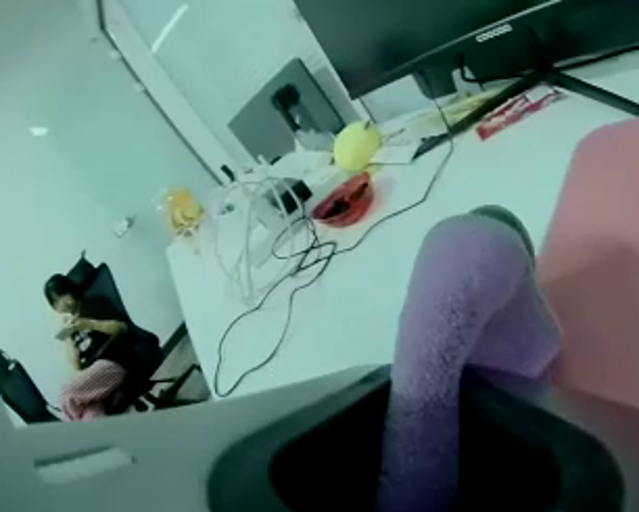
camera to pixel (x=151, y=210) distance pls
Tell me briefly.
104.3 inches, roughly.
Pixel (x=178, y=44) is less than 90 inches from camera, true? Return a boolean.
true
Please tell me the depth of pixel (x=439, y=161) as seen from the camera. Tell me briefly.
It's about 15.0 inches away.
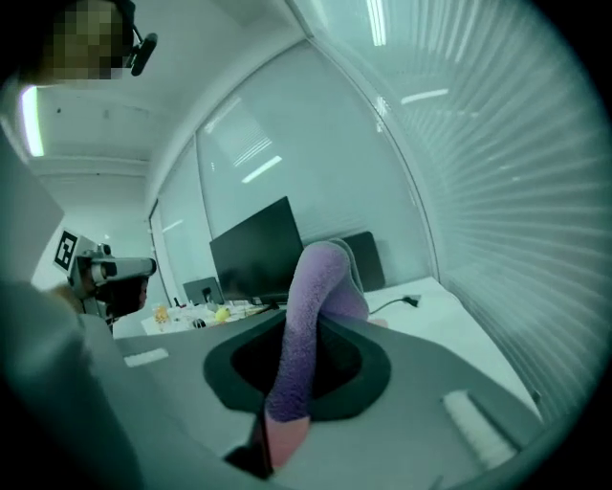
camera to the cloth at pixel (x=311, y=297) distance pls
Tell me briefly.
3.8 inches, roughly.
Pixel (x=342, y=322) is less than 2 inches from camera, true? Return a boolean.
false
Please tell me the depth of pixel (x=201, y=265) as seen from the camera. Tell me briefly.
It's about 46.4 inches away.
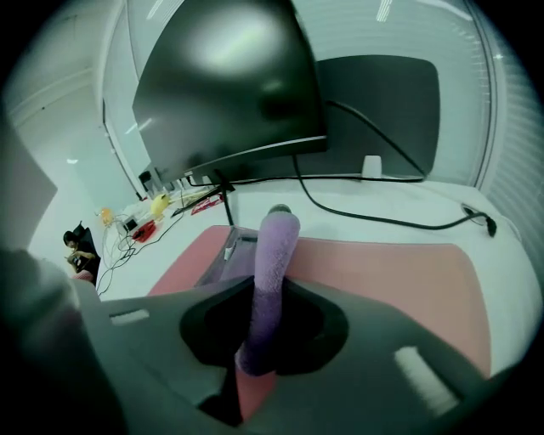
camera to pixel (x=279, y=294) distance pls
Tell me briefly.
3.7 inches, roughly.
Pixel (x=167, y=267) is less than 19 inches from camera, true? Return a boolean.
true
Please tell me the depth of pixel (x=240, y=119) as seen from the camera. Tell me briefly.
It's about 6.0 inches away.
